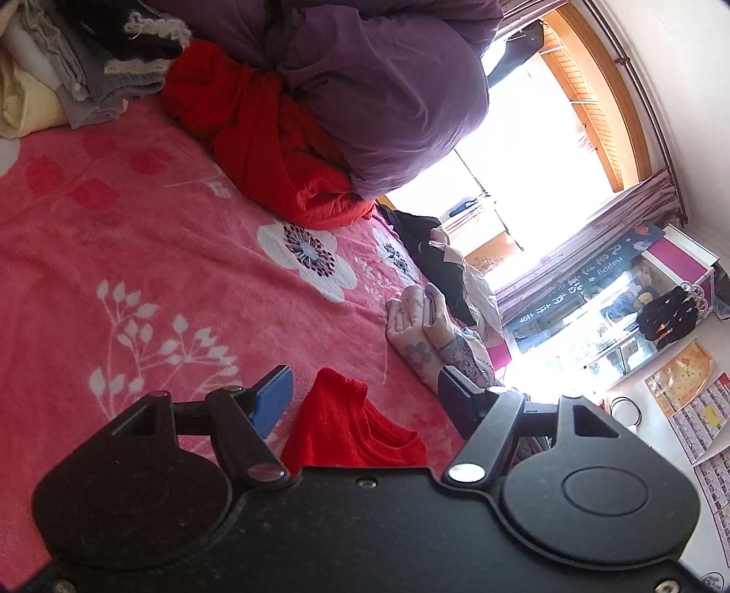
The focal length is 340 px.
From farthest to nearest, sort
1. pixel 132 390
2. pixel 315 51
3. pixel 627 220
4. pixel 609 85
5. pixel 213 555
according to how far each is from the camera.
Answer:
1. pixel 627 220
2. pixel 609 85
3. pixel 315 51
4. pixel 132 390
5. pixel 213 555

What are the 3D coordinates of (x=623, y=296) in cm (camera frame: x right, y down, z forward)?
(171.2, 1.9, 179.1)

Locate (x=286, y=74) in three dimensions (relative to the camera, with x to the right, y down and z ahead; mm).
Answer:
(-137, -373, 480)

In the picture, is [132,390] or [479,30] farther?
[479,30]

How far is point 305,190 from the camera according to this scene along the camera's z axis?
513 mm

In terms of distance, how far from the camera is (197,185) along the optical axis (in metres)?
0.383

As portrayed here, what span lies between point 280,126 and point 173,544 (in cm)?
54.9

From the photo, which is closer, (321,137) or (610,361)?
(321,137)

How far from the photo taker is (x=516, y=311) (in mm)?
2312

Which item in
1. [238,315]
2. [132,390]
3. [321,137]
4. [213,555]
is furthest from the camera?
[321,137]

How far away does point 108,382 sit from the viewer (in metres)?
0.186

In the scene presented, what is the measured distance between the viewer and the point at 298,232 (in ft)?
1.836

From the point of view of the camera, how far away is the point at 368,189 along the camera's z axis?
628 millimetres

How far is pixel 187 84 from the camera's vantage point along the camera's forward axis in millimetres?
361

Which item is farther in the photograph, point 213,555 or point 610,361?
point 610,361

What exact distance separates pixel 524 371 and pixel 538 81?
8.779 feet

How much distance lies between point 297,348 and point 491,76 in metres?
2.859

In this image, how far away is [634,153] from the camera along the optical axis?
1749 mm

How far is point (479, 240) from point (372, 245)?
2.991m

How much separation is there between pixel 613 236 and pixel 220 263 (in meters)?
2.603

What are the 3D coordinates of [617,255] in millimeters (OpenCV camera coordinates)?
(1797, -277, 1938)

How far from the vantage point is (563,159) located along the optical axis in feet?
9.563

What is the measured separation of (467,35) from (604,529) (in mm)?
705
